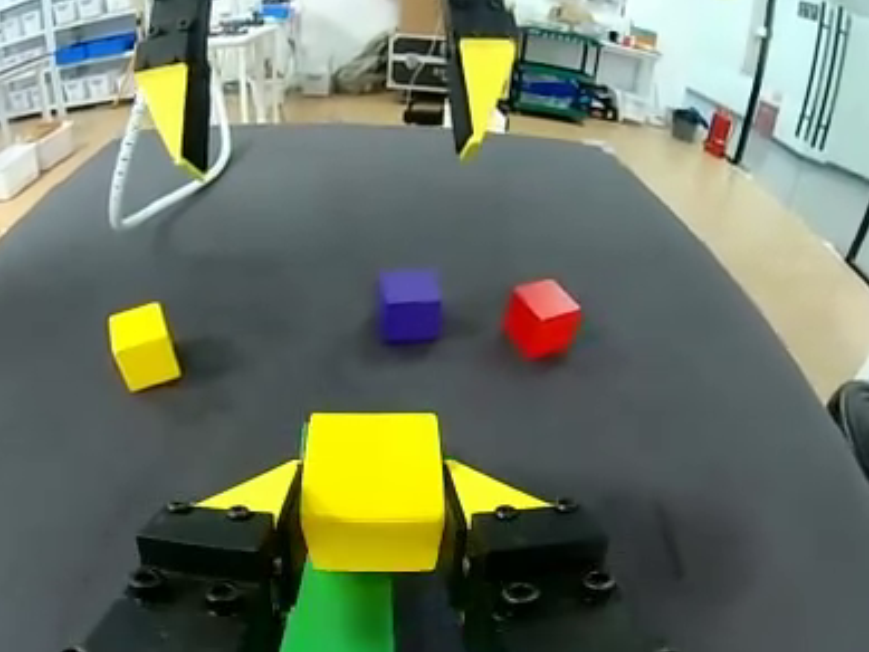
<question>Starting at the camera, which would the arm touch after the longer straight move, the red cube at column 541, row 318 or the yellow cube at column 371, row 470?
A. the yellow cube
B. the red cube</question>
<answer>B</answer>
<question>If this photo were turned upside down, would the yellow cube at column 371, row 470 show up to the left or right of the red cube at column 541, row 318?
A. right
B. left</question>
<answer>A</answer>
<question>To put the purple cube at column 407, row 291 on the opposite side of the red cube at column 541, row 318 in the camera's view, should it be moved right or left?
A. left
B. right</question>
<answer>B</answer>
